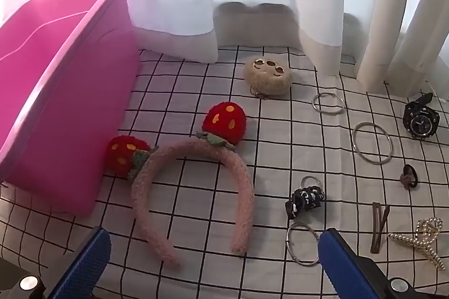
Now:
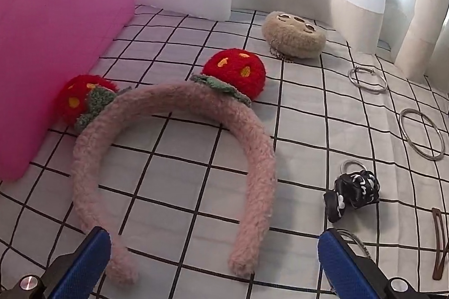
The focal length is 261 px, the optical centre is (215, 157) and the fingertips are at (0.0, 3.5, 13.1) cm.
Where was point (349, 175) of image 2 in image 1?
[300, 190]
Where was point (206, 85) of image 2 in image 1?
[207, 141]
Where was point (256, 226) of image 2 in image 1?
[243, 227]
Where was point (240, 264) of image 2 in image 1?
[236, 248]
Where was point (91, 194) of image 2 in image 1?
[147, 218]
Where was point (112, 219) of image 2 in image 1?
[161, 230]
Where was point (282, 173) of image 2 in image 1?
[260, 190]
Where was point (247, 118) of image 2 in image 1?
[234, 161]
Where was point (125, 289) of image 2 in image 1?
[176, 269]
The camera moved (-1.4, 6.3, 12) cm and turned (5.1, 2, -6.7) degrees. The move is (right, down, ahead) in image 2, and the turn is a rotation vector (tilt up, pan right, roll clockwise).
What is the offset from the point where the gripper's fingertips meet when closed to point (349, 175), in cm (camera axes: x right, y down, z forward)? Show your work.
In image 1: (300, 190)
Lens distortion: too large to triangulate
Depth by eye ≈ 16.7 cm
Right of the camera ≈ 9.5 cm
Down from the camera ≈ 1.3 cm
Offset = (right, down, depth) - fingertips = (9.5, 1.3, 16.7) - (0.0, 3.5, 13.1) = (9.5, -2.2, 3.6) cm
Would the fingertips close on that exact spot? no
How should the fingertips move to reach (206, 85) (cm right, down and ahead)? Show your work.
In image 1: (207, 141)
Lens distortion: small
With the camera's turn undone = (207, 141) rotated by (-5.1, -2, 6.7) degrees = (198, 163)
Parallax in y = 163 - 85 = 78 px
Pixels from centre = 163 - 157 = 6 px
Depth = (focal length × move down - pixels from centre × move ahead) / parallax = (261 × 6.3 - 6 × 12) / 78 = (1644.3 - 72) / 78 = 1572.3 / 78 = 20.2 cm
Right of the camera ≈ -0.6 cm
Down from the camera ≈ -5.7 cm
Offset = (right, down, depth) - fingertips = (-0.6, -5.7, 20.2) - (0.0, 3.5, 13.1) = (-0.6, -9.2, 7.1) cm
Would the fingertips close on that exact spot? no
